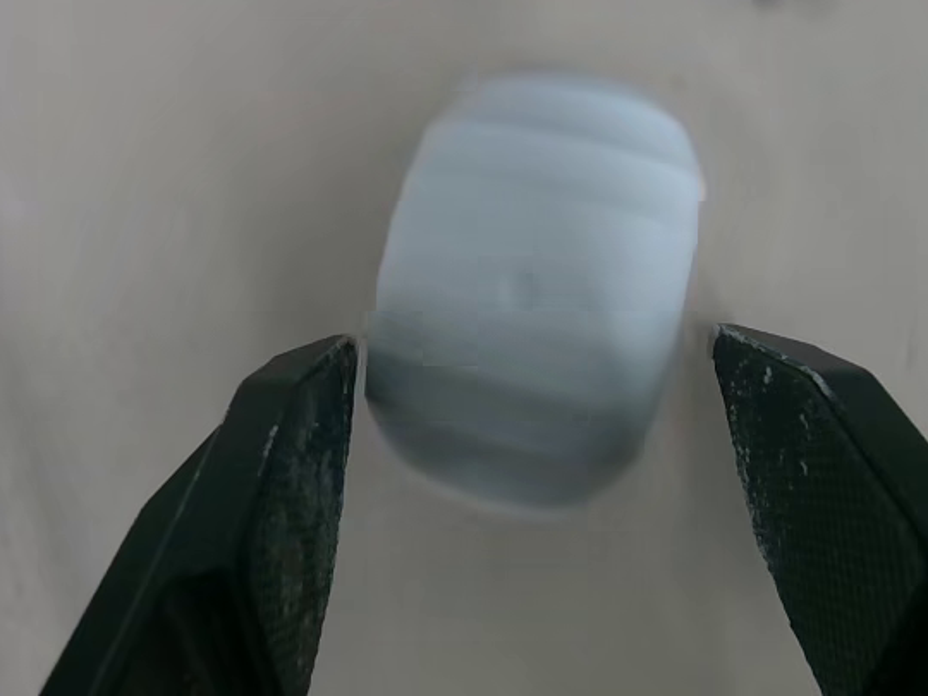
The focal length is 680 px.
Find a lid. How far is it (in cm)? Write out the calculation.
Position in the image: (531, 310)
Opposite edges: (482, 497), (581, 79)
Apparent size = √((581 - 482)² + (497 - 79)²) = 430 px
Physical size ≈ 6.0 cm
Depth = focal length · physical size / apparent size = 680 · 6.0 / 430 = 9.5 cm
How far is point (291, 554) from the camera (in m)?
0.068
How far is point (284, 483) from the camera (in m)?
0.068
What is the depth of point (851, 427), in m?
0.068
